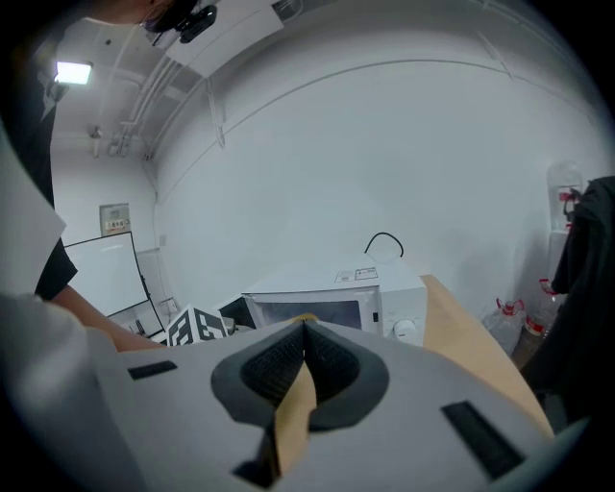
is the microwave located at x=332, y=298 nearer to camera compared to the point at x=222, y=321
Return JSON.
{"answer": false}

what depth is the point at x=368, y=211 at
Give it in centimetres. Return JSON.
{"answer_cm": 71.5}

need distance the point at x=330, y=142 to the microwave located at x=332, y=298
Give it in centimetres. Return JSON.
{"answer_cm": 81.5}

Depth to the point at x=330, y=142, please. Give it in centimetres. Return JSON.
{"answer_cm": 71.2}

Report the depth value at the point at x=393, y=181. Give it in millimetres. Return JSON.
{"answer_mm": 645}

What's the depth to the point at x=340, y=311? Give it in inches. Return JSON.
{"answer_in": 17.9}

